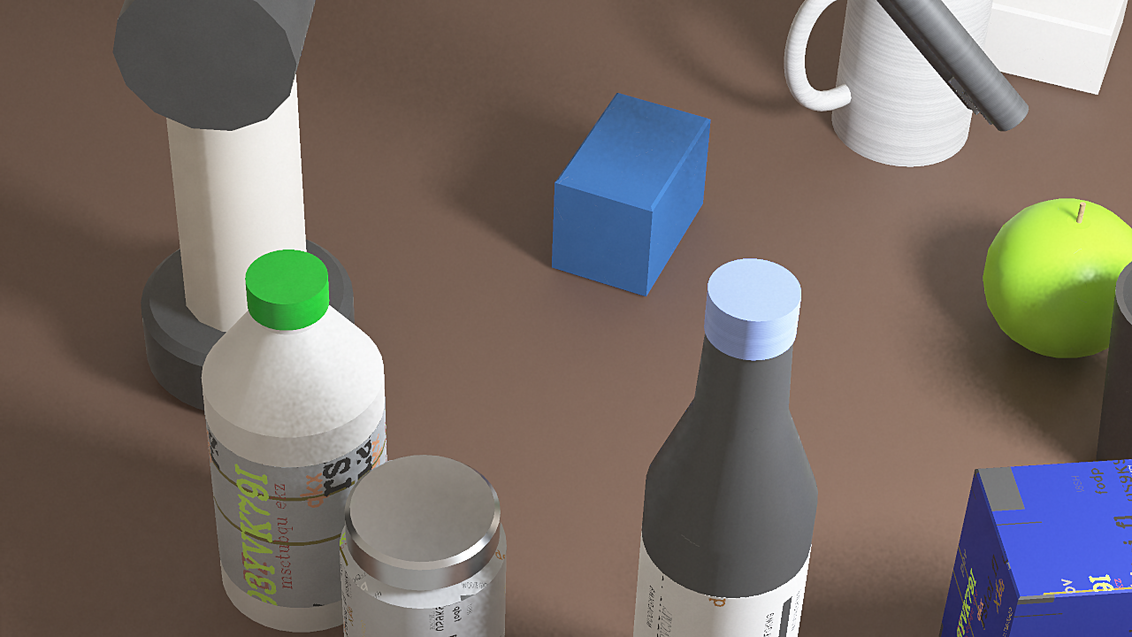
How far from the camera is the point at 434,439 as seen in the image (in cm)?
101.9

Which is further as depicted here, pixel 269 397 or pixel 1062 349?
pixel 1062 349

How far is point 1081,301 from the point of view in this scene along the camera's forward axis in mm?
1024

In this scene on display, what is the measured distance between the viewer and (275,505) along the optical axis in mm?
888

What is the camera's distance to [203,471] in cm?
100.1

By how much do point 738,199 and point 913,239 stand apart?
8.7 centimetres

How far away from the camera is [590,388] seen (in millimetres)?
1045

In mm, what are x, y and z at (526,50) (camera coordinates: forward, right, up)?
(1229, -21, 140)

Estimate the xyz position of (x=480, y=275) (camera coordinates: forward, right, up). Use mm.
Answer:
(1098, -40, 20)

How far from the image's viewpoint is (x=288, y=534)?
35.39 inches

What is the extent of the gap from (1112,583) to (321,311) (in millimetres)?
297

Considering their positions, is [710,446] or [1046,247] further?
[1046,247]

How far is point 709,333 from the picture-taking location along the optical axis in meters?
0.756

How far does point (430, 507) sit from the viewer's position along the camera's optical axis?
0.846 meters

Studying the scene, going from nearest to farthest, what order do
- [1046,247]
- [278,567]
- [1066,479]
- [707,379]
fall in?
[707,379], [1066,479], [278,567], [1046,247]

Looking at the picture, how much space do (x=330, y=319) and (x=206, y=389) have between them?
5.5cm

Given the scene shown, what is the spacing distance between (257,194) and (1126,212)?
17.32 inches
